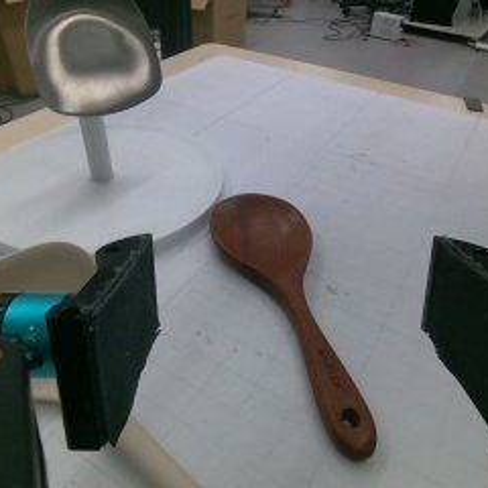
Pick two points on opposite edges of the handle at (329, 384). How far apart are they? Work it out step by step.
Physical size: about 11.2 cm
Opposite edges: (279, 283), (366, 458)
Size in the image = sqrt((366 - 279)^2 + (458 - 283)^2) = 195 px
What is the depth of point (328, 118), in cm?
51.5
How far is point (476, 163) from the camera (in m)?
0.45
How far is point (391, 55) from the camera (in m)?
2.91
